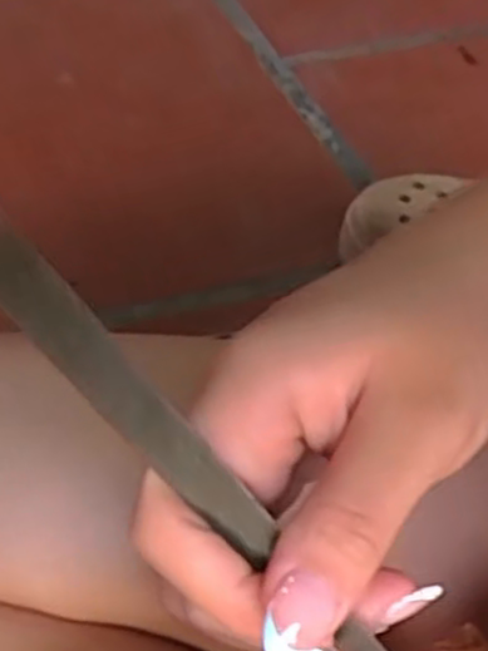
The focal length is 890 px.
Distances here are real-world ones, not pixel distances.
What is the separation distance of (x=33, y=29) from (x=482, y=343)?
2.269ft

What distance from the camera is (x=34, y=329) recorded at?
18.2cm

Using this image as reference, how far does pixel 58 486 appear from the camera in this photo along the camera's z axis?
26.8 cm

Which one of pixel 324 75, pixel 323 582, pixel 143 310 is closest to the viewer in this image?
pixel 323 582

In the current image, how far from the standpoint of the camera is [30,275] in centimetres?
18.0

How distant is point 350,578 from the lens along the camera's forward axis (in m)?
0.178

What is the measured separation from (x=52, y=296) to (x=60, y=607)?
0.137 m

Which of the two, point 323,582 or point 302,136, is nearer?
point 323,582

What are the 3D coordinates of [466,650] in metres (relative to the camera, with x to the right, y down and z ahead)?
(0.053, 0.077, 0.208)

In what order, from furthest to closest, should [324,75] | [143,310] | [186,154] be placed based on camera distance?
[324,75] > [186,154] > [143,310]

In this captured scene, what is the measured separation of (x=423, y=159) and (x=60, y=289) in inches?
22.01

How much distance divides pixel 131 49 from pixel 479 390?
0.648 m

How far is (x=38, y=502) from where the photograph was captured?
0.881ft

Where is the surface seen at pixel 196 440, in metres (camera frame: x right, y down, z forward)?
(-0.010, 0.024, 0.185)

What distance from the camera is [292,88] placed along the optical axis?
0.757 meters

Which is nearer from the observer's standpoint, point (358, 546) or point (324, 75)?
point (358, 546)

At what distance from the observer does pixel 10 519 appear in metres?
0.270

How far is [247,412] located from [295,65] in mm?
633

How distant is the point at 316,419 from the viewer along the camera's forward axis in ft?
0.653

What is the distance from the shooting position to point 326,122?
718 mm

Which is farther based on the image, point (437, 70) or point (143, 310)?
point (437, 70)

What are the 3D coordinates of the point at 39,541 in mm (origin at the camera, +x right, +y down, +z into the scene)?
(-64, 68, 269)

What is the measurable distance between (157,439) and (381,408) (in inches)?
1.92
